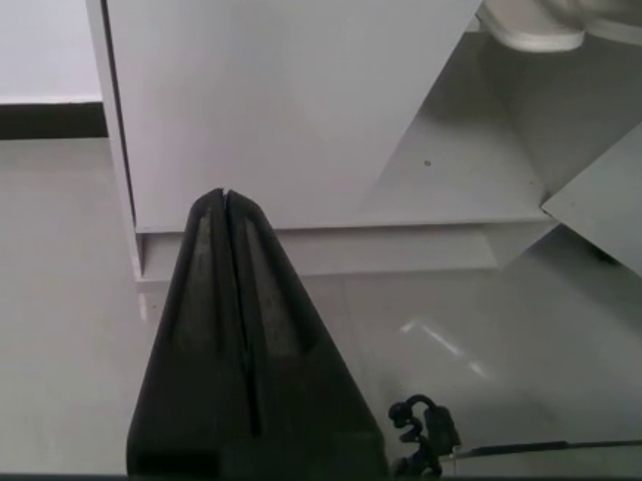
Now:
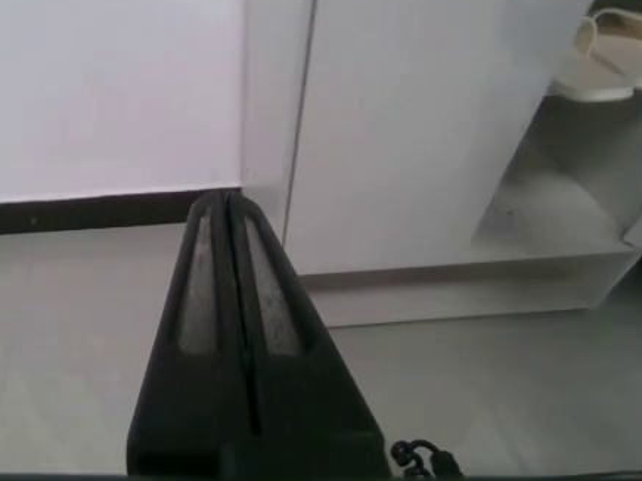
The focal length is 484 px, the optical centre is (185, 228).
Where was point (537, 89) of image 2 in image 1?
[439, 29]
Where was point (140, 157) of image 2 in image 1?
[1, 61]
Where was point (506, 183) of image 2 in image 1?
[432, 124]
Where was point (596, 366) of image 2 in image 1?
[487, 336]
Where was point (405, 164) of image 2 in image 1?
[262, 117]
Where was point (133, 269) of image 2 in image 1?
[1, 194]
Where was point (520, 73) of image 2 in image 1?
[413, 5]
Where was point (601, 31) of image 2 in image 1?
out of view
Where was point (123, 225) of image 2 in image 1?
out of view
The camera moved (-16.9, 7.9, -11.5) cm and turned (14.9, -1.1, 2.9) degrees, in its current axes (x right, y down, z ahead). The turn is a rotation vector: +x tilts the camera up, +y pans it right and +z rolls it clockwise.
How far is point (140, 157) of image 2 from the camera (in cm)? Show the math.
In image 1: (1, 61)
Lens distortion: small
Corrected for the turn = (1, 61) rotated by (-14.9, 1.1, -2.9) degrees = (16, 202)
Shift in x = 16 - 140 = -124 px
Pixels from centre = 16 - 185 = -169 px
Depth = (focal length * move right - pixels from centre * move ahead) / shift = (484 * (-16.9) - (-169) * (-11.5)) / (-124) = (-8179.6 - 1943.5) / (-124) = -10123.1 / (-124) = 81.6 cm
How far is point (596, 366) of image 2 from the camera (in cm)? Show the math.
In image 1: (487, 336)
Lens distortion: too large to triangulate
Depth by eye ≈ 67.5 cm
